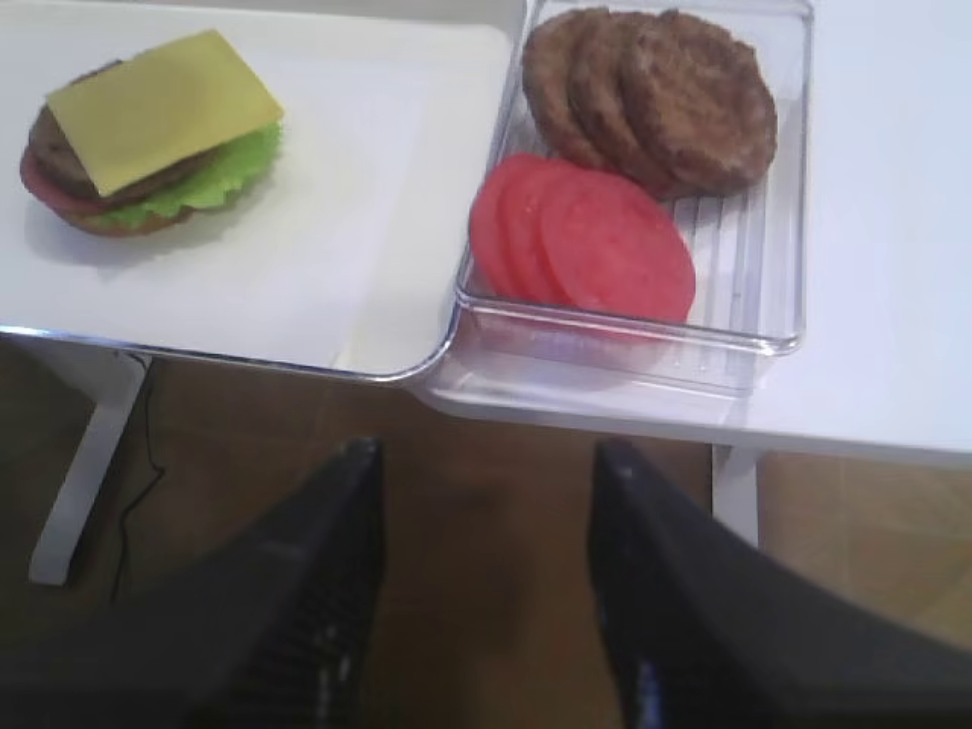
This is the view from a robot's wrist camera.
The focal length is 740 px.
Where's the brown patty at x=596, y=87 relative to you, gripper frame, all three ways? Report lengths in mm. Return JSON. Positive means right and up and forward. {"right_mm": 48, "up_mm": 52, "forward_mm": 238}
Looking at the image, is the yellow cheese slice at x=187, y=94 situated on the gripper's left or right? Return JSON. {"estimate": "left"}
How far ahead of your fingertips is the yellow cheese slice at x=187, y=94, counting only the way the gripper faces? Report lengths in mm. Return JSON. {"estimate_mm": 274}
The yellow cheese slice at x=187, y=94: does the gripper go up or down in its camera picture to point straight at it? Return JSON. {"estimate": "up"}
